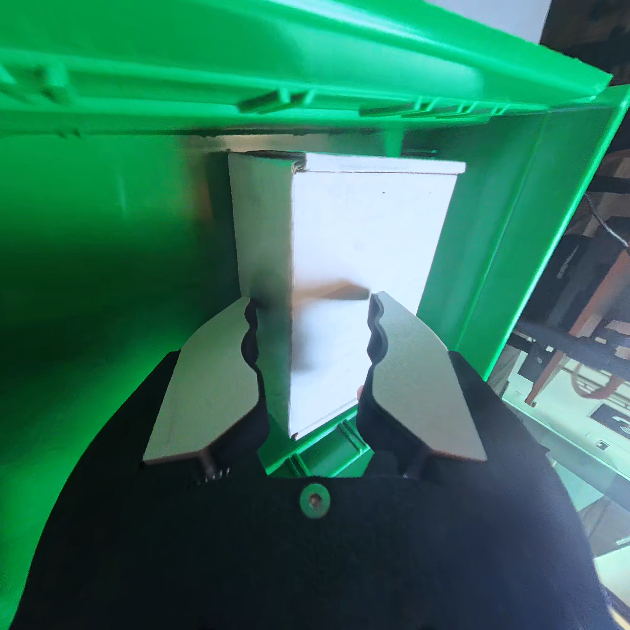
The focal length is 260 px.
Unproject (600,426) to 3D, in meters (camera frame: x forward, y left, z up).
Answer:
(4.104, -4.435, -1.735)

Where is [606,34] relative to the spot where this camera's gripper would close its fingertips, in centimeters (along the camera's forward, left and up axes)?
(133.9, -163.8, 156.5)

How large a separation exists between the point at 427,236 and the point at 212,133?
11.6 centimetres

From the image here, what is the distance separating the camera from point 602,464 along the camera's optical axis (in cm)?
425.2

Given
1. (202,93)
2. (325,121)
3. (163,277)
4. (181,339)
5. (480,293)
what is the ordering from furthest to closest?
(480,293) → (181,339) → (163,277) → (325,121) → (202,93)

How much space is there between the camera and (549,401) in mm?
4584

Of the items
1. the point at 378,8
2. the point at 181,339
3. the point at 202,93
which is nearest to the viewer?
the point at 378,8

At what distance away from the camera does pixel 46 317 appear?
11.1cm

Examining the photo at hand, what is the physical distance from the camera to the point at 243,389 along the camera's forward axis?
0.077m

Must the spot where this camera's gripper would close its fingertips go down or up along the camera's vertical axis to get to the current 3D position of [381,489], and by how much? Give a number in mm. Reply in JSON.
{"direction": "down", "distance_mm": 42}

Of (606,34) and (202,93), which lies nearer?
(202,93)

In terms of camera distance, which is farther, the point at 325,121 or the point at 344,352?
the point at 344,352

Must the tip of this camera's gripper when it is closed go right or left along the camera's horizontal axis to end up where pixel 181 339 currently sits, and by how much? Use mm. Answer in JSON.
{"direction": "left", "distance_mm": 76}

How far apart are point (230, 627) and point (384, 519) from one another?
0.089ft

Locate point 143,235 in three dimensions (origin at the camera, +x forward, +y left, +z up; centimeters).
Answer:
(11.8, 7.6, 3.5)

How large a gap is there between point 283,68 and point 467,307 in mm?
185

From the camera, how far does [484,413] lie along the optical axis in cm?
7.0

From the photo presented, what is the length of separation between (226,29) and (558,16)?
7.059ft

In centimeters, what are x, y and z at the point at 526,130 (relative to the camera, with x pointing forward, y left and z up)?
(13.4, -10.7, 9.4)

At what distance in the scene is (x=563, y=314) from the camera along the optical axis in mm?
1359

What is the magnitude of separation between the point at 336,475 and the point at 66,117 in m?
0.208

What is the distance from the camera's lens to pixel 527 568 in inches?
1.64

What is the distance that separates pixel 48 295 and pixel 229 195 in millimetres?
87

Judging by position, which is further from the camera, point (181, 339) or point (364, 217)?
point (181, 339)

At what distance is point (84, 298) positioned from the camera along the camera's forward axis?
11.6 cm

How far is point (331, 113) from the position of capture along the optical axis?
0.295ft

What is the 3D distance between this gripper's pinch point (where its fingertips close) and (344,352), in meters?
0.035
